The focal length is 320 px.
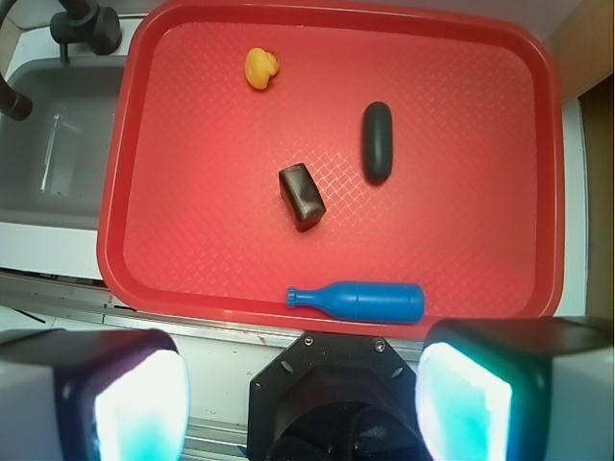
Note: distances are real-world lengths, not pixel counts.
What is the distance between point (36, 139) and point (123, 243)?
0.18 m

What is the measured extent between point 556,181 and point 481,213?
0.08m

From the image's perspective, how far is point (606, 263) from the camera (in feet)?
0.89

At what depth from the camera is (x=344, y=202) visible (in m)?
0.30

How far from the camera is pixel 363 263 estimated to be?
0.29 meters

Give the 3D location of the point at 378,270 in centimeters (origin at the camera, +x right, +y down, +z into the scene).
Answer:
(7.9, 3.3, 29.2)

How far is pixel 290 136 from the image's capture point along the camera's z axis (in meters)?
0.31

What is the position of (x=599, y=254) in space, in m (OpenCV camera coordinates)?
(0.299, 0.019, 0.279)

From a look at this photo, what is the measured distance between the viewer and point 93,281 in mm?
315

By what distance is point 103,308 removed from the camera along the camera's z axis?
1.015 ft

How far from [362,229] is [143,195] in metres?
0.21

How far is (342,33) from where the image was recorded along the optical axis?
1.034 ft

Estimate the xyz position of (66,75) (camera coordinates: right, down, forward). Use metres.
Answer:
(-0.261, -0.185, 0.342)

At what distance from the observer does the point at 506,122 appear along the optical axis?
302mm

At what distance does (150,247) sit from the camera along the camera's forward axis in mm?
303

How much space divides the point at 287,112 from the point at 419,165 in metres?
0.14

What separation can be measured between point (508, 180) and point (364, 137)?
148 millimetres

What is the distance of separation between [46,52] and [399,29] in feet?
1.34
